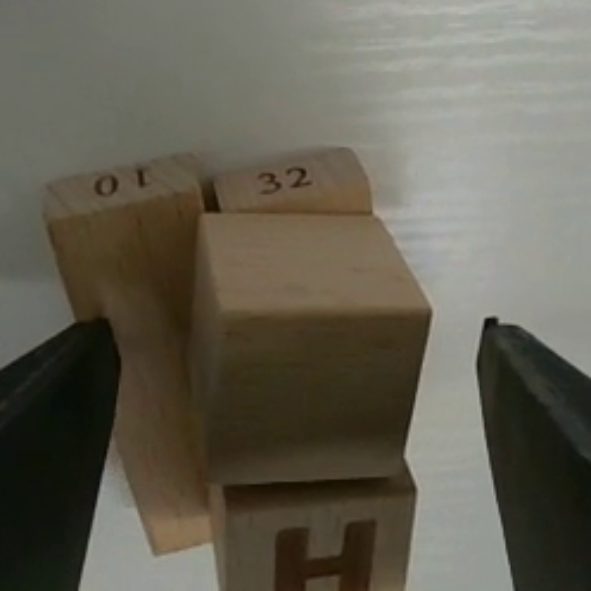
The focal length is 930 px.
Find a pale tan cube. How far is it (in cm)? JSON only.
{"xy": [312, 312], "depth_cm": 12.2}
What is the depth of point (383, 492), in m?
0.14
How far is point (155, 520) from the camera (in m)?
0.17
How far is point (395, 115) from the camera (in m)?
0.16
